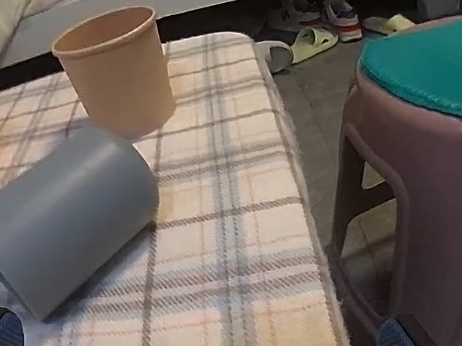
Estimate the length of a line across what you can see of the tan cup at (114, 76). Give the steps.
True size ≈ 7.5 cm
Edges: (74, 87), (166, 62)
Apparent size = √((166 − 74)² + (87 − 62)²) = 95 px
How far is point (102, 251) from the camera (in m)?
0.246
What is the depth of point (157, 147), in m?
0.356
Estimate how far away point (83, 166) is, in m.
0.243
